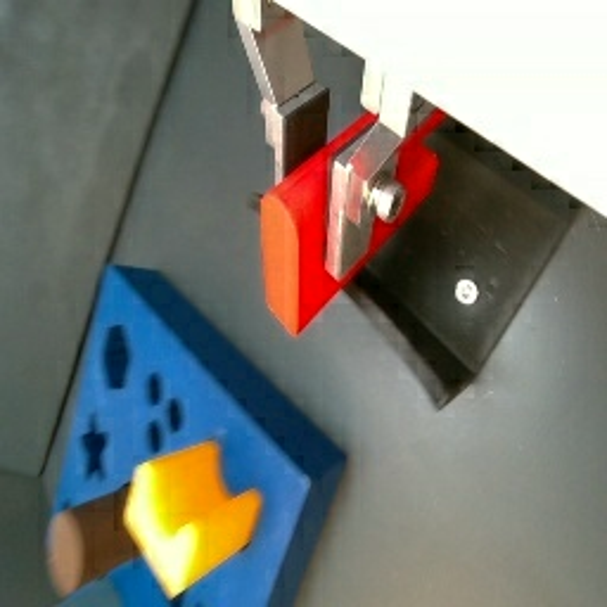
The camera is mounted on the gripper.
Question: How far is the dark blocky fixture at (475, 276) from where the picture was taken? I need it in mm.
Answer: 197 millimetres

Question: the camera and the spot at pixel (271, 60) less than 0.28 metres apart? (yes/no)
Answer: yes

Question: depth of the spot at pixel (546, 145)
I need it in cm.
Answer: 6.3 centimetres

